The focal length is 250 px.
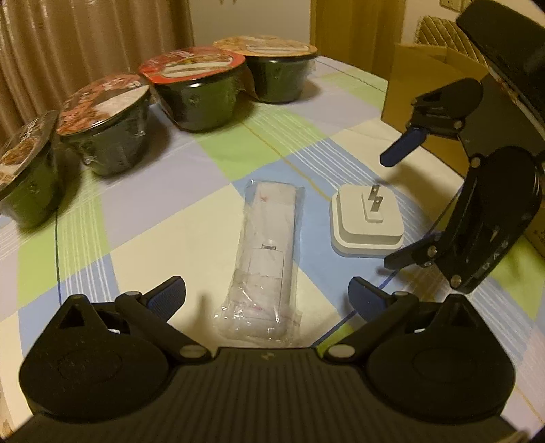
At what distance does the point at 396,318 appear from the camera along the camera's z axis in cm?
7.4

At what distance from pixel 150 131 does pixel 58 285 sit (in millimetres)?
253

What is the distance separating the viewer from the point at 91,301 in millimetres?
178

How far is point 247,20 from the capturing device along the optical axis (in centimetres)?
64.7

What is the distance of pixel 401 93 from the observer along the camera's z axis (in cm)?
28.5

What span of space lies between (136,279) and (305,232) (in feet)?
0.505

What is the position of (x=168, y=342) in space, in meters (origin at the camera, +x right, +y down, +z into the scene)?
(-0.029, 0.036, 0.063)

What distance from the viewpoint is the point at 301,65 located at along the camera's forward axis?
0.317m

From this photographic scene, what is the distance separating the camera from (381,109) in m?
0.365

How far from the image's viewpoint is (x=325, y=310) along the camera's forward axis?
176mm

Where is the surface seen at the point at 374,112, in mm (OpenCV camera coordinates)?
(171, -167, 358)

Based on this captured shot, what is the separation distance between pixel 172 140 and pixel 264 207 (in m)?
0.185

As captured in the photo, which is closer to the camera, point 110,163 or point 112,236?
point 112,236

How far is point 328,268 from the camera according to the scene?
19.8 cm

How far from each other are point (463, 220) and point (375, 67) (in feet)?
2.819

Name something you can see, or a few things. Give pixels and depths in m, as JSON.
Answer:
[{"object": "checked tablecloth", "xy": [190, 191], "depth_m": 0.257}]

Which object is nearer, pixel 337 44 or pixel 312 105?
pixel 312 105

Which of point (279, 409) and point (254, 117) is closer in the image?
point (279, 409)
